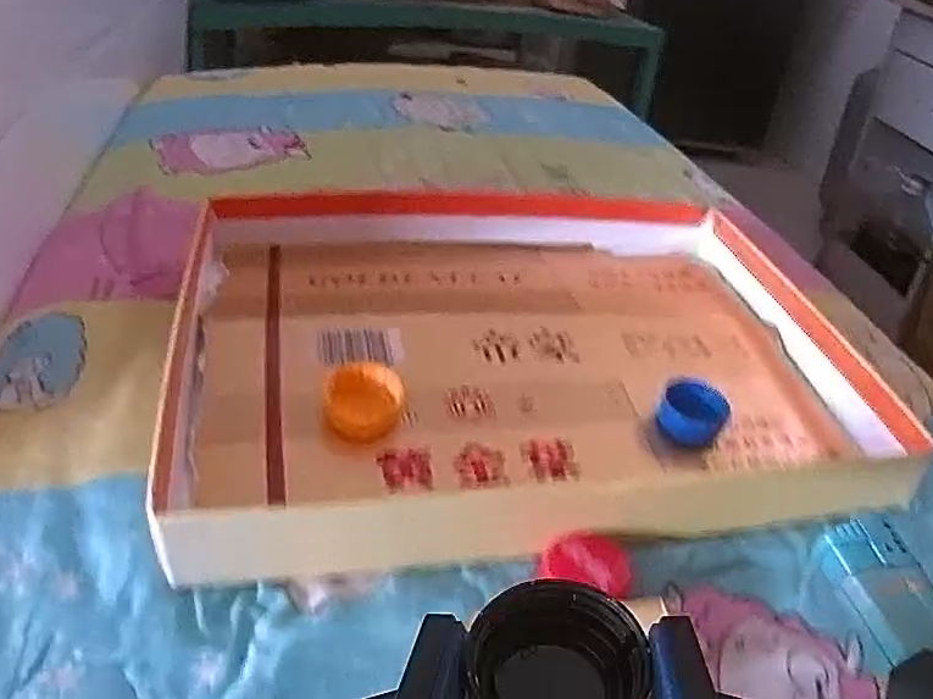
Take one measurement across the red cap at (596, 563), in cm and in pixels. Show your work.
Actual span ≈ 2.9 cm
Edge pixels: (545, 549), (632, 574)
Span in the image = √((632 − 545)² + (574 − 549)²) = 91 px
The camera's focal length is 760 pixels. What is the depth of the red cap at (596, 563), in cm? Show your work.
Depth = focal length × actual span ÷ span in the image = 760 × 2.9 ÷ 91 = 24.2 cm
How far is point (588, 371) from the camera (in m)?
0.336
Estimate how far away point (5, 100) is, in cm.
28.6
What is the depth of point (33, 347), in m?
0.284
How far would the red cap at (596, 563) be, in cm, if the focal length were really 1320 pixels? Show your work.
Depth = focal length × actual span ÷ span in the image = 1320 × 2.9 ÷ 91 = 42.1 cm
